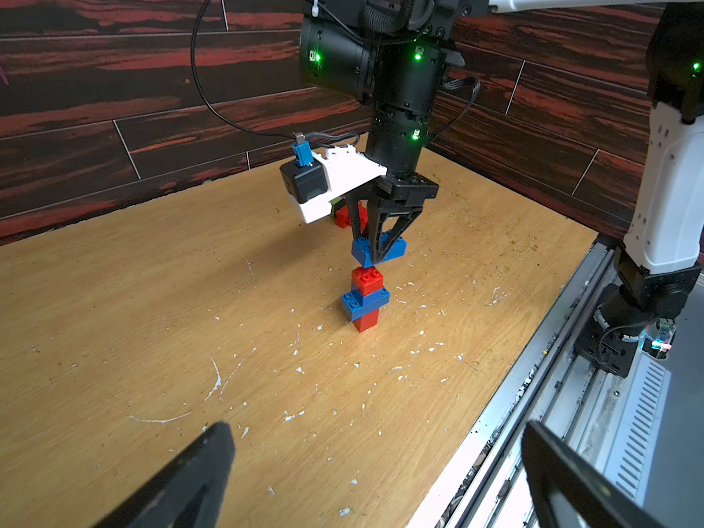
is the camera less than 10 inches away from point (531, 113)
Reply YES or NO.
NO
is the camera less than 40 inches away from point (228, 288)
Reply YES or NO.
YES
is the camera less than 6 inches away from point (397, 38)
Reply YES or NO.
NO
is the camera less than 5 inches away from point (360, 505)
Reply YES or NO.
NO
